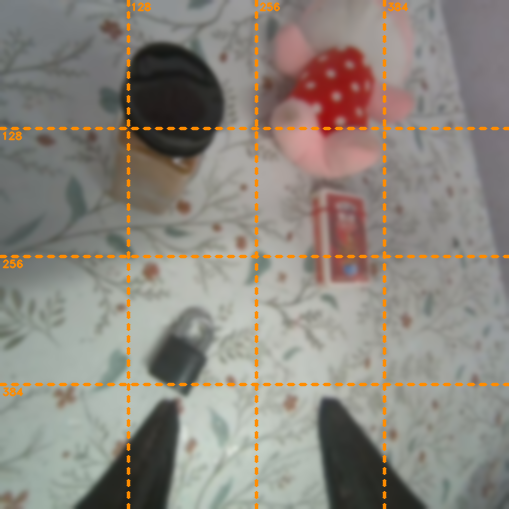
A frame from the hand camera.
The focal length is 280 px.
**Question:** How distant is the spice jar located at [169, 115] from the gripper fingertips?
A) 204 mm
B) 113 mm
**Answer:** B

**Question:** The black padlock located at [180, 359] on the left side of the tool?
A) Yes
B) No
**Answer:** A

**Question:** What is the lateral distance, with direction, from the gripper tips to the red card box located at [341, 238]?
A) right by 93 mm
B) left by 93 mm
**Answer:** A

